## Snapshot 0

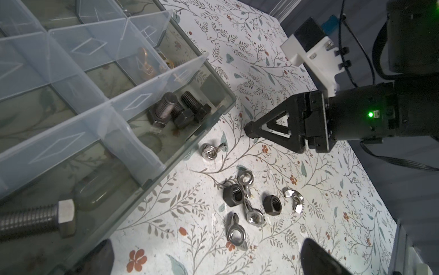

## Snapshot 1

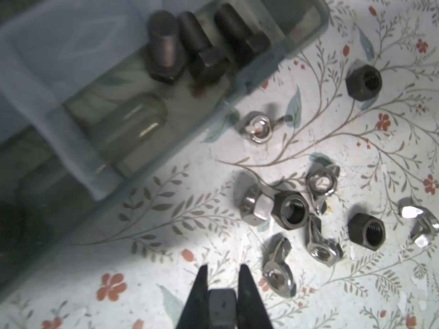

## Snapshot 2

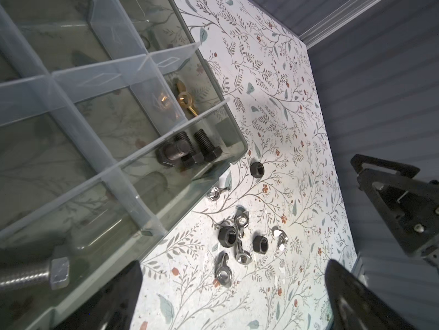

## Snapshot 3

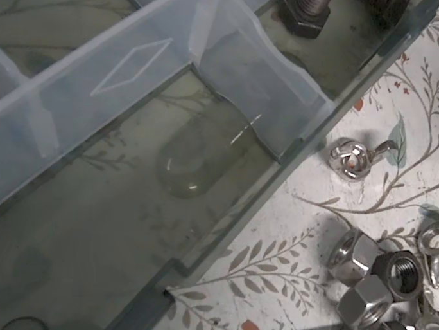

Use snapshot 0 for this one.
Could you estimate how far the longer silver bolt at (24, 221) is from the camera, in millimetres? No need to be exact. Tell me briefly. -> Somewhere near 108 mm.
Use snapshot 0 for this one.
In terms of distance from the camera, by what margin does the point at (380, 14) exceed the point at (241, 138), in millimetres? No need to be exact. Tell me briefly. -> 241 mm.
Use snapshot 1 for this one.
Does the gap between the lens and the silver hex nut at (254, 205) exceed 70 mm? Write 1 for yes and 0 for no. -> 1
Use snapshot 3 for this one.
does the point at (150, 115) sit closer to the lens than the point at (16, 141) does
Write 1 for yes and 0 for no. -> 0
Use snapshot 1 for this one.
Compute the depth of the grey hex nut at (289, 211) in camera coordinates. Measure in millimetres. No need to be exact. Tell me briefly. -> Somewhere near 158 mm.
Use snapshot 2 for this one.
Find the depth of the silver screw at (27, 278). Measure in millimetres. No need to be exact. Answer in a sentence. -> The camera is 125 mm from the silver screw at (27, 278).
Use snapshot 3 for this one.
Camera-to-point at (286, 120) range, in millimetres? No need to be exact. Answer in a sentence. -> Its depth is about 182 mm.
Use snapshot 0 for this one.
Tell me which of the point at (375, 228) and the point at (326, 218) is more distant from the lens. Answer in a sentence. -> The more distant is the point at (375, 228).
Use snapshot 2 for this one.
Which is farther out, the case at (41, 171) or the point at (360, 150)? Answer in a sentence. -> The point at (360, 150) is further away.
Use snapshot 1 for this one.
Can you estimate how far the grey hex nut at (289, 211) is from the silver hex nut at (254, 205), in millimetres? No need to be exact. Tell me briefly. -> Close to 44 mm.
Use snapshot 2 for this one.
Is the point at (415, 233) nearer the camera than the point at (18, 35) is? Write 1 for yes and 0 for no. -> 0
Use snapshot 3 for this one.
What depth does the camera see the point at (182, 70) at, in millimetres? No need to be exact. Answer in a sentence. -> That's 210 mm.
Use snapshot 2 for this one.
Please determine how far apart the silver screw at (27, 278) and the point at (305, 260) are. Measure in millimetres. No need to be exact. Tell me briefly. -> About 410 mm apart.
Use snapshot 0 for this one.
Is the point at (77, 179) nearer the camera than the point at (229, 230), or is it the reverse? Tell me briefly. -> The point at (77, 179), it seems.
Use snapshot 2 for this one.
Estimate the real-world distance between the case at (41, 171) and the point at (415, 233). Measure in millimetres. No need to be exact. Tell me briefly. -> 307 mm or so.
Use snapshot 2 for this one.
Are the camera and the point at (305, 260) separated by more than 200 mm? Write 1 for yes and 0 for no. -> 1
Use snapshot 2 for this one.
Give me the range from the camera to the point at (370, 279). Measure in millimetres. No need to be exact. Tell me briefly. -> 584 mm or so.
